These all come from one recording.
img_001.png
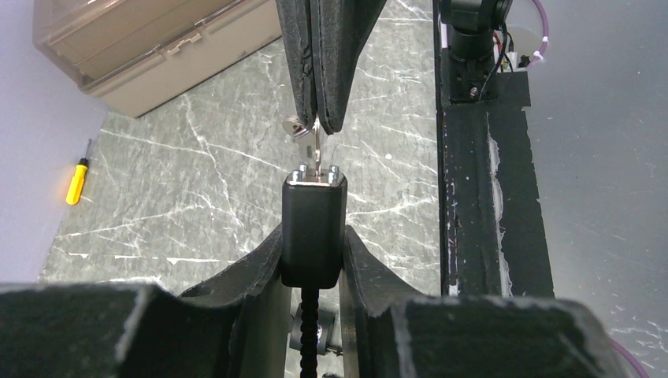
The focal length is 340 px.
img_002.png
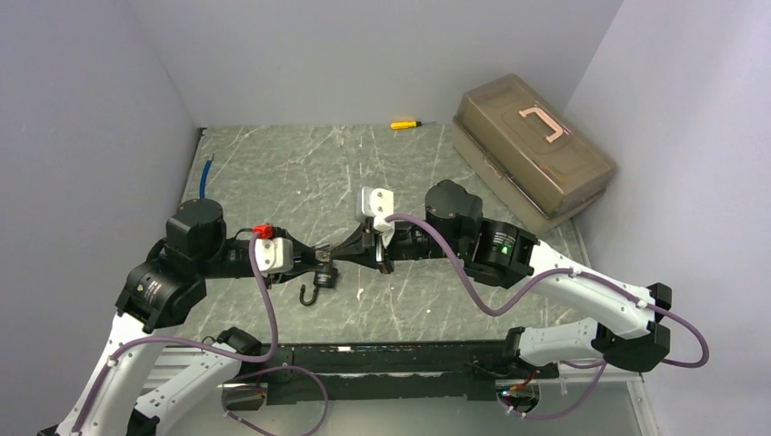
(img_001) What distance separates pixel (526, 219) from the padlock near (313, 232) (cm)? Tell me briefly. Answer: That's roughly 42.2 cm.
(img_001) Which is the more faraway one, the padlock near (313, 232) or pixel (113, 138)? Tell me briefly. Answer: It would be pixel (113, 138).
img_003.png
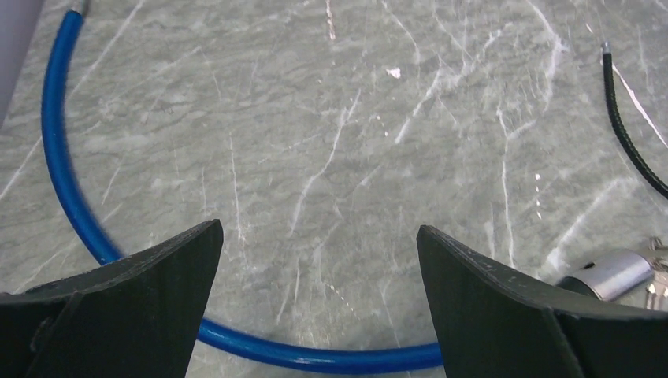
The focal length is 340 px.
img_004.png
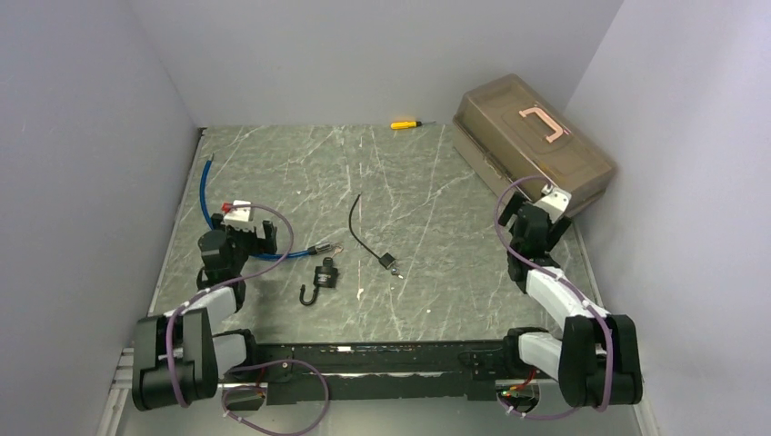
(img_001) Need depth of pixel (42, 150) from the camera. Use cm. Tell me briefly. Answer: 63.5 cm from the camera.
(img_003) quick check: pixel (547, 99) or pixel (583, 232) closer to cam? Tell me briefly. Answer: That would be pixel (583, 232).
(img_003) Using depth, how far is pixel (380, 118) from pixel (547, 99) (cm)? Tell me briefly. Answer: Around 13.4 cm, point to point.
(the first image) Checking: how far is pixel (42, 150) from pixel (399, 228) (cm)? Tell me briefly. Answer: approx 67.5 cm
